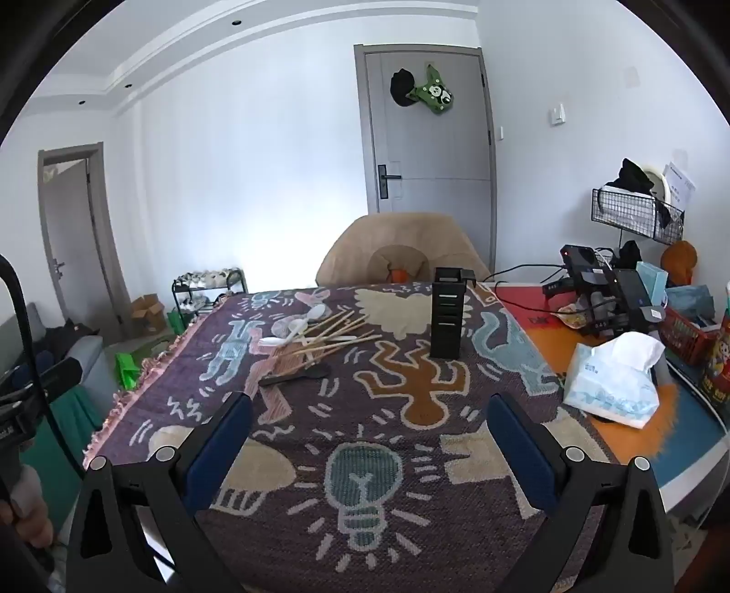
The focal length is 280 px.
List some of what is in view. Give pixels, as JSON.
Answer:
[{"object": "tissue pack", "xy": [614, 381]}]

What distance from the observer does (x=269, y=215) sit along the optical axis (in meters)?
1.844

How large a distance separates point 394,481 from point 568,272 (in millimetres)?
531

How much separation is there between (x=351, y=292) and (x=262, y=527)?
0.572 metres

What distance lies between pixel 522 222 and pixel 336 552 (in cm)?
162.6

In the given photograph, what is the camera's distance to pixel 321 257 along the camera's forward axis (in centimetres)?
197.2

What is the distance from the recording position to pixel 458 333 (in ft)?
1.307

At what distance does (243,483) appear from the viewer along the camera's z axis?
0.781ft

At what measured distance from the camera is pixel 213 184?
173.5 centimetres

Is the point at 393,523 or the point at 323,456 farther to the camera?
the point at 323,456

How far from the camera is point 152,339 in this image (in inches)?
82.91

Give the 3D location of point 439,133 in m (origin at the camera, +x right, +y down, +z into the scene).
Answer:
(0.457, -1.186, 1.537)

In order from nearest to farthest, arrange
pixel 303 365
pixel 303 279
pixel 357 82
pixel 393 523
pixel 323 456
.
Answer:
pixel 393 523 < pixel 323 456 < pixel 303 365 < pixel 357 82 < pixel 303 279

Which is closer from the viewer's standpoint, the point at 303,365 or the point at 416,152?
the point at 303,365

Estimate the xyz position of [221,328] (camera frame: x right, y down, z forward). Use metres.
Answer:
(-0.336, 0.032, 0.574)

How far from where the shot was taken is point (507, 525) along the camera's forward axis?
17.5 cm

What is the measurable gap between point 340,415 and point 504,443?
275mm

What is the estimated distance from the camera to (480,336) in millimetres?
464
